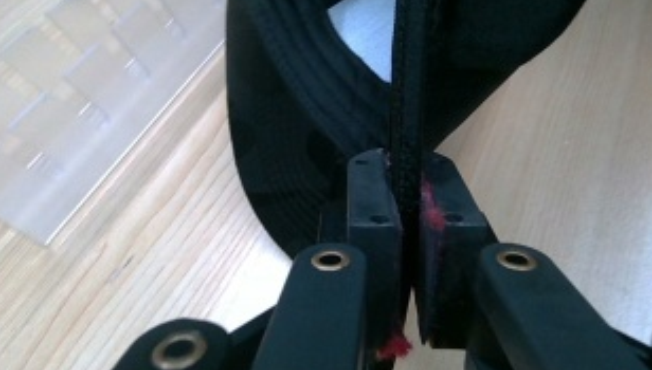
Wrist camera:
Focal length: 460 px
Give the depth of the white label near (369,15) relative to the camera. Approximately 18.4 centimetres.
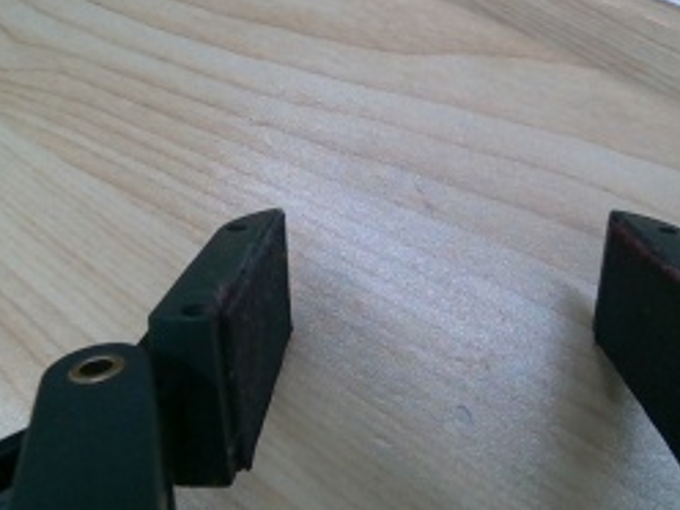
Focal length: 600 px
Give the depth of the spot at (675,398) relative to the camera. Approximately 7.3 centimetres.
